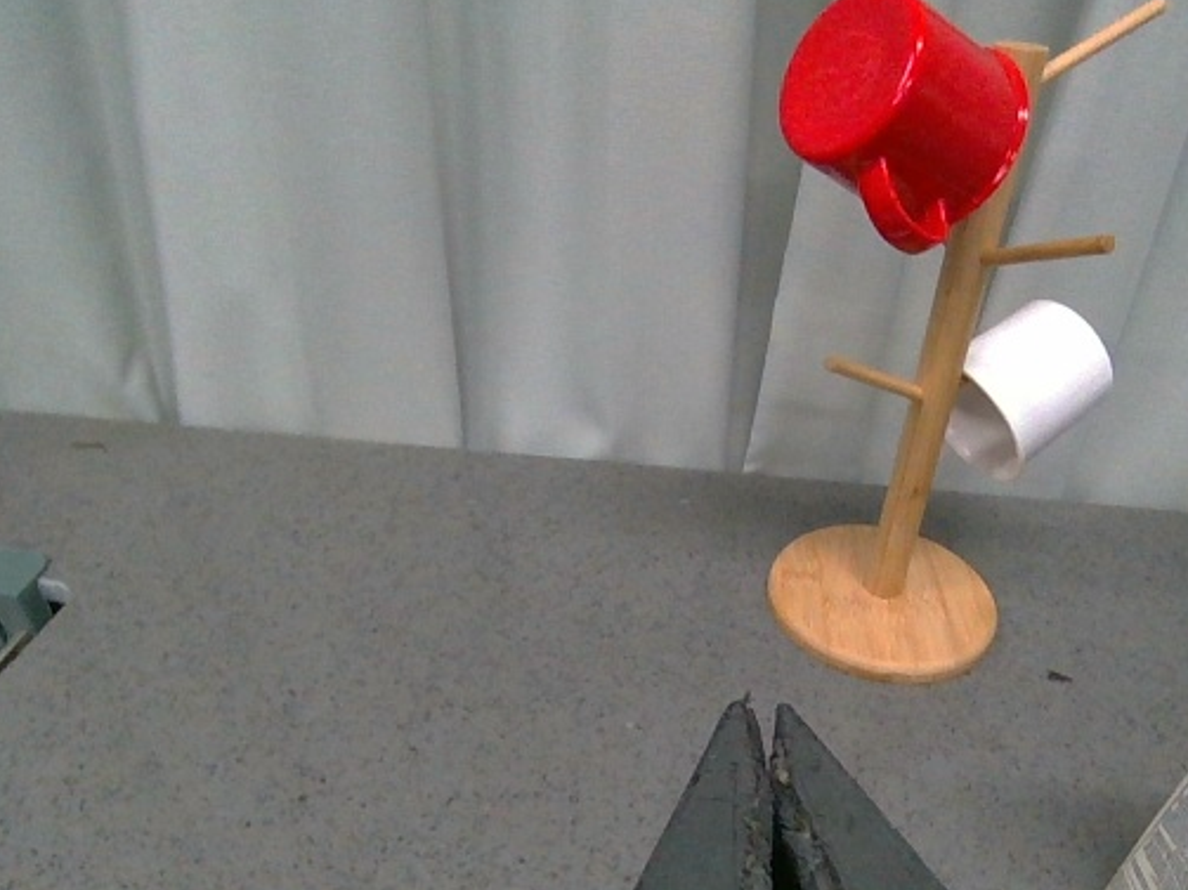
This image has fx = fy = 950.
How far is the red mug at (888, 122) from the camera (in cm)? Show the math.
True span ≈ 6.7 cm
Endpoints: (835, 178), (970, 39)
Apparent span = √((970 − 835)² + (178 − 39)²) = 194 px
Depth = focal length × true span ÷ apparent span = 950 × 6.7 ÷ 194 = 32.8 cm
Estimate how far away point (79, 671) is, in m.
0.46
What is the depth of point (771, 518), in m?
0.61
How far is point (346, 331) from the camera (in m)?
0.61
